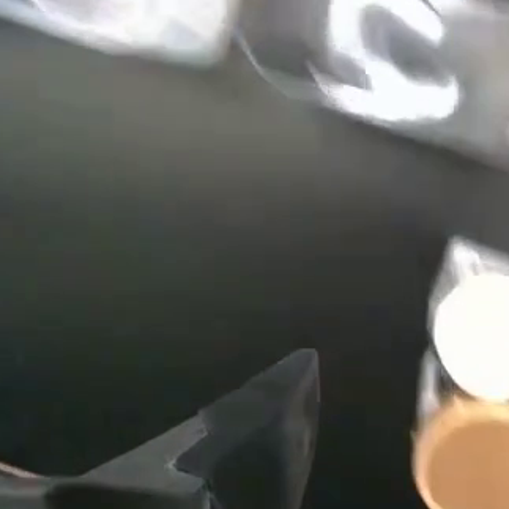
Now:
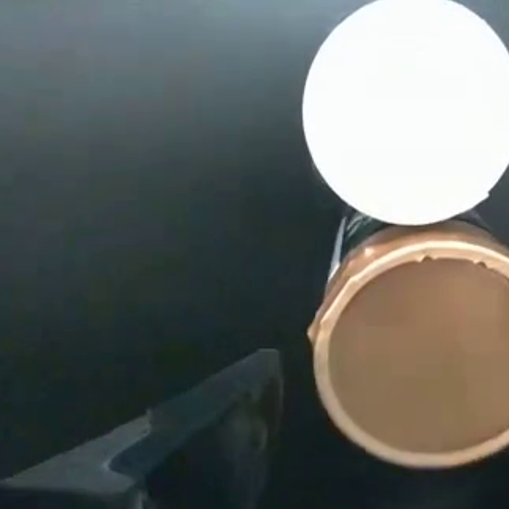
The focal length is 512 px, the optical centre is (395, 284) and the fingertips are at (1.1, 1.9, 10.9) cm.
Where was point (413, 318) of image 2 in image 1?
[480, 452]
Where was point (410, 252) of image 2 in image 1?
[484, 417]
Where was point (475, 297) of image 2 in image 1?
out of view
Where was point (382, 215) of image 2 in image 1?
[472, 393]
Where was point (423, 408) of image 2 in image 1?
[477, 501]
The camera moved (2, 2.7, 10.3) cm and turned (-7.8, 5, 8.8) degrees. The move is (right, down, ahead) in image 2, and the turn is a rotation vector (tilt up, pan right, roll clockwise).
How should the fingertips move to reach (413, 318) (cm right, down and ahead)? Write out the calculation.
Same point in image 1: (480, 452)
Lens distortion: small
Without the rotation = (480, 452) rotated by (7.8, -5, -8.8) degrees = (451, 366)
Disparity in y = 366 - 318 = 48 px
Pixels from centre = 366 - 284 = 82 px
Depth = (focal length × move down - pixels from centre × move ahead) / disparity = (512 × 2.7 - 82 × 10.3) / 48 = (1382.4 - 844.6) / 48 = 537.8 / 48 = 11.2 cm
Right of the camera = (x - centre x) × depth / focal length = (413 - 395) × 11.2 / 512 = 0.4 cm
Down from the camera = (y - centre y) × depth / focal length = (318 - 284) × 11.2 / 512 = 0.7 cm
From the fingertips = (right, down, depth) - fingertips = (0.4, 0.7, 11.2) - (1.1, 1.9, 10.9) = (-0.7, -1.2, 0.3) cm
If I closed now, would that point be between the fingertips? maybe
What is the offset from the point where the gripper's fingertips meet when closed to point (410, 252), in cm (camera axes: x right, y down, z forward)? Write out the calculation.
Same point in image 1: (484, 417)
Lens distortion: small
Without the rotation = (484, 417) rotated by (7.8, -5, -8.8) degrees = (450, 333)
Disparity in y = 333 - 252 = 81 px
Pixels from centre = 333 - 284 = 49 px
Depth = (focal length × move down - pixels from centre × move ahead) / disparity = (512 × 2.7 - 49 × 10.3) / 81 = (1382.4 - 504.7) / 81 = 877.7 / 81 = 10.8 cm
Right of the camera = (x - centre x) × depth / focal length = (410 - 395) × 10.8 / 512 = 0.3 cm
Down from the camera = (y - centre y) × depth / focal length = (252 - 284) × 10.8 / 512 = -0.7 cm
From the fingertips = (right, down, depth) - fingertips = (0.3, -0.7, 10.8) - (1.1, 1.9, 10.9) = (-0.8, -2.6, -0.1) cm
If I closed now, would that point be between the fingertips? no
